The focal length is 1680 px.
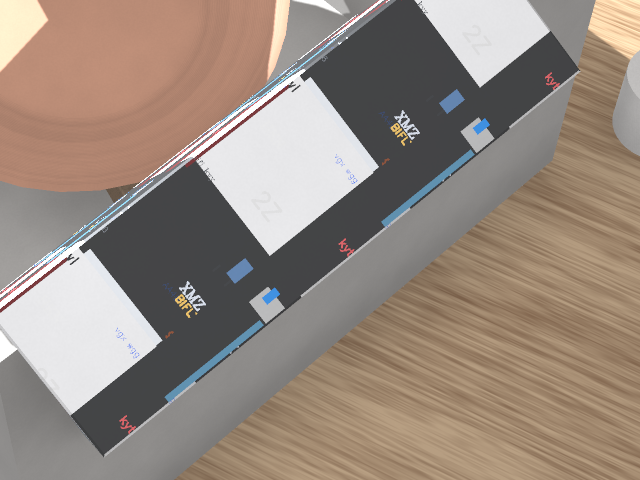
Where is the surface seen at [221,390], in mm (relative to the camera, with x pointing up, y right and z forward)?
(-58, -38, 647)

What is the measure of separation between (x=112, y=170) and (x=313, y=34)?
141 mm

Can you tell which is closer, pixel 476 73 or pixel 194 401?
pixel 476 73

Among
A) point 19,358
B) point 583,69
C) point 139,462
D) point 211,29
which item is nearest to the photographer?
point 19,358

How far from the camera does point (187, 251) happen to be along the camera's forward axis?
51.6 cm

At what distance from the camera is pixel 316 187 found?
52.5cm

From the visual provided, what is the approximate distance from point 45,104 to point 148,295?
243mm

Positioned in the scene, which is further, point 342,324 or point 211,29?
point 211,29

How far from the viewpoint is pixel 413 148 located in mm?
532

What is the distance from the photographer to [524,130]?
716 mm

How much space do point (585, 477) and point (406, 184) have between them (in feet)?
0.666

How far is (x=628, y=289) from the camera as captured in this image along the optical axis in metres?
0.732

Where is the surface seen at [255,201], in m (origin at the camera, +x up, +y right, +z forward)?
(0.012, -0.020, 0.521)

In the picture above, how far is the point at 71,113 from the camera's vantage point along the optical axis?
0.733 metres

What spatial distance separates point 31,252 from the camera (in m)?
0.724

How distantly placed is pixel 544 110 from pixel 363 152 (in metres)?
0.209

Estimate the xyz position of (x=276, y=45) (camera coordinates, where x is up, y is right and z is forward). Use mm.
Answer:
(85, -19, 732)

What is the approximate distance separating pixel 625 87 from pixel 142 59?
0.712ft

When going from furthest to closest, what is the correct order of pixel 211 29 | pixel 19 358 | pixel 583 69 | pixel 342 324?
pixel 583 69 → pixel 211 29 → pixel 342 324 → pixel 19 358

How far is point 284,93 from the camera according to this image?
0.524 m

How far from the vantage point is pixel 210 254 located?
0.518 m

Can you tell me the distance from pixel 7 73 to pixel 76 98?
3.2 cm

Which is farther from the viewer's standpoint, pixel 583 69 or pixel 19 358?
pixel 583 69
